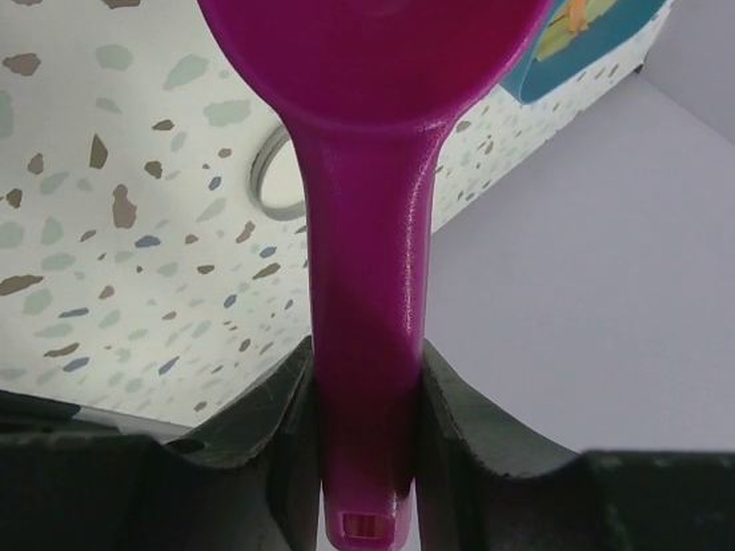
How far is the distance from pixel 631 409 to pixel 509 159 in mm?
312

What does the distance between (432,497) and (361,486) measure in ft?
0.105

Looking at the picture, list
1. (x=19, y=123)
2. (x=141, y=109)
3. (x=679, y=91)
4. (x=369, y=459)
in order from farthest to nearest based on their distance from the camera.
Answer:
1. (x=679, y=91)
2. (x=141, y=109)
3. (x=19, y=123)
4. (x=369, y=459)

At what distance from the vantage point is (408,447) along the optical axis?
115mm

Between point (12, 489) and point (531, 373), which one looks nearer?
point (12, 489)

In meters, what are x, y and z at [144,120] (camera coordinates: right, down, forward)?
(-0.098, -0.068, 0.232)

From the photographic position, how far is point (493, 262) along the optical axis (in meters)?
0.645

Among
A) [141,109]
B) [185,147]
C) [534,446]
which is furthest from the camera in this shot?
[185,147]

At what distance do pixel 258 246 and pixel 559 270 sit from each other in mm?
407

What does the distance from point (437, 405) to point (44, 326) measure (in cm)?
26.8

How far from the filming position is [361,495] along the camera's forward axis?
11.8 centimetres

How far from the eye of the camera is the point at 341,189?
8.9 centimetres

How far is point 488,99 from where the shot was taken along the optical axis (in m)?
0.449

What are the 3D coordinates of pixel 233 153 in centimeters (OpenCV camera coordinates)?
(-7.3, -6.6, 28.6)

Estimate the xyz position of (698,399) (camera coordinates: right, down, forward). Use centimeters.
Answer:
(36.8, 13.9, 57.2)

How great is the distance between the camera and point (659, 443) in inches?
22.01

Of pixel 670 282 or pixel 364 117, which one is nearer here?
pixel 364 117

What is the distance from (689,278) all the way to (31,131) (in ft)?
2.192

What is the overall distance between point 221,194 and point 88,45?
12.1cm

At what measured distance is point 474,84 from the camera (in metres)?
0.077

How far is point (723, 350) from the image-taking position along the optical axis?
588 mm

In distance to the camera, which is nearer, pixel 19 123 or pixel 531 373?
pixel 19 123

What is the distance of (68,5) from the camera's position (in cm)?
17.7
